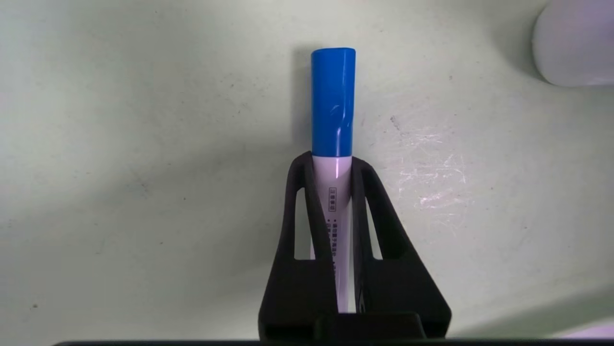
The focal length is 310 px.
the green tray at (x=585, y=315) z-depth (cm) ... 14.7
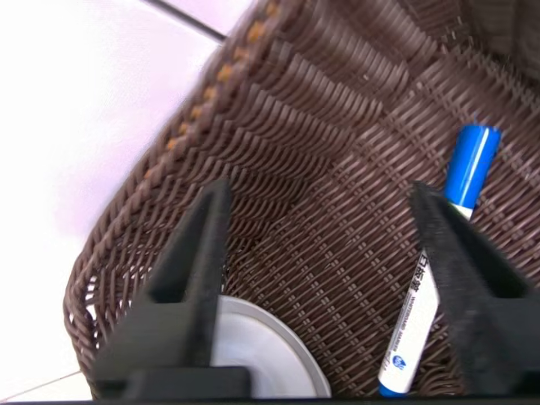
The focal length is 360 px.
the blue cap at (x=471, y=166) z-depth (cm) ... 16.5
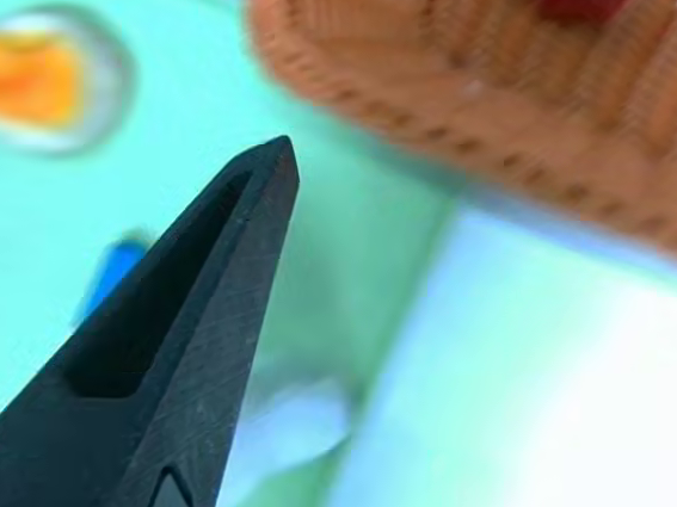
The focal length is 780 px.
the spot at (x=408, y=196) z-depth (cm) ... 33.7
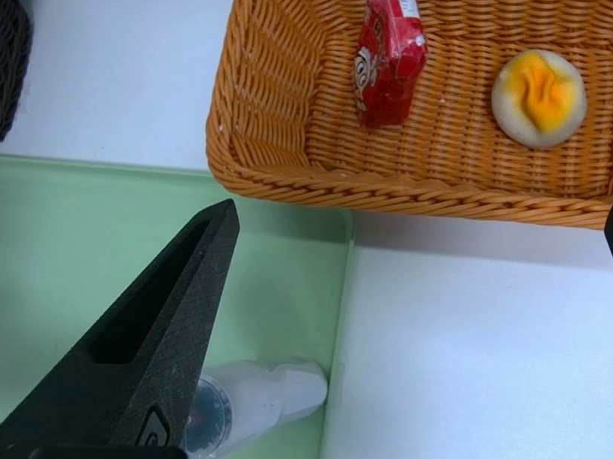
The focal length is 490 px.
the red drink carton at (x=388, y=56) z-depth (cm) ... 27.2
